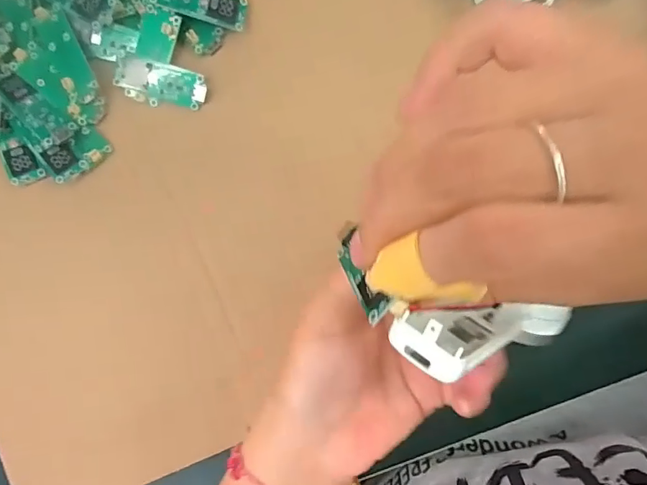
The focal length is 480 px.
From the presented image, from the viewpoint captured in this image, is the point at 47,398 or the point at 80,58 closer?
the point at 80,58

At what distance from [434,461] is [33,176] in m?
0.272

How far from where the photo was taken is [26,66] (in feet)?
0.850

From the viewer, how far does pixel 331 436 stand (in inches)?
7.69

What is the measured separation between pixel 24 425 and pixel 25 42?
0.216 metres

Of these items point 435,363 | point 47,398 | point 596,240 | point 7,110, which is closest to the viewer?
point 596,240

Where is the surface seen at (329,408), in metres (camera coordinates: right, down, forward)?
(0.002, 0.069, 0.193)

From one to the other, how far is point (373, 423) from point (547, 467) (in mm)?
90

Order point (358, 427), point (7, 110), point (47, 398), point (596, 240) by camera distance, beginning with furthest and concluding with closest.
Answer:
1. point (47, 398)
2. point (7, 110)
3. point (358, 427)
4. point (596, 240)

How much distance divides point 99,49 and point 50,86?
0.033 meters

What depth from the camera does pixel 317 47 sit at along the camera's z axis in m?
0.273

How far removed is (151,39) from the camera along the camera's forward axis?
0.848 ft

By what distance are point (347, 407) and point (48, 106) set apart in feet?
0.721

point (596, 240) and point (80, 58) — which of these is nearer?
point (596, 240)

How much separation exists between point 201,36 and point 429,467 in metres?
0.264

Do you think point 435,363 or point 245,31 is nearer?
point 435,363

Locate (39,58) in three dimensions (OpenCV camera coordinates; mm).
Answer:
(-151, -97, 260)

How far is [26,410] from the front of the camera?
0.916ft

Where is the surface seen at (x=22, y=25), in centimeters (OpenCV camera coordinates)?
(-16.0, -11.4, 26.0)

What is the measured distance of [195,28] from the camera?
0.859ft

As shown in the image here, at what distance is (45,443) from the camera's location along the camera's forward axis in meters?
0.280

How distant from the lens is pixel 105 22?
26.0cm

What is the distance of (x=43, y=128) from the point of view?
0.257m
